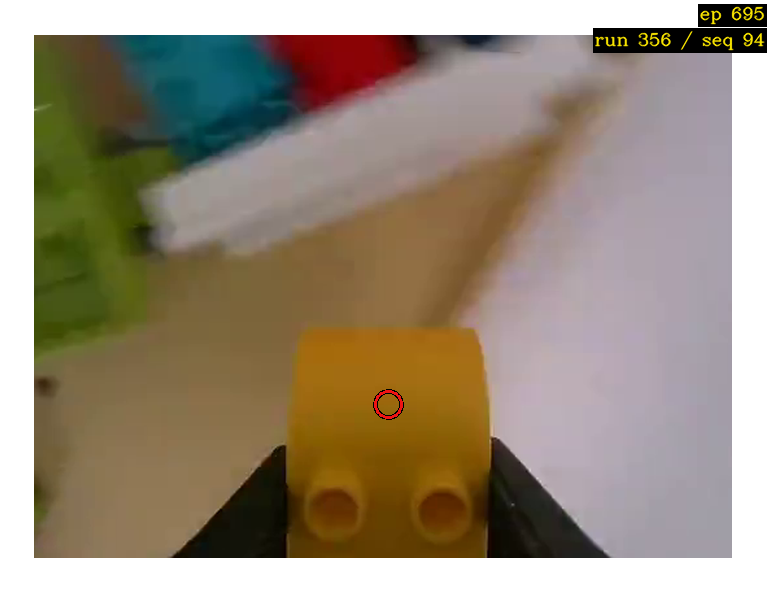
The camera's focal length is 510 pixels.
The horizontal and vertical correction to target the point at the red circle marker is 0 millimeters to the left and 20 millimeters up.
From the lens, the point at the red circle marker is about 81 millimeters away.
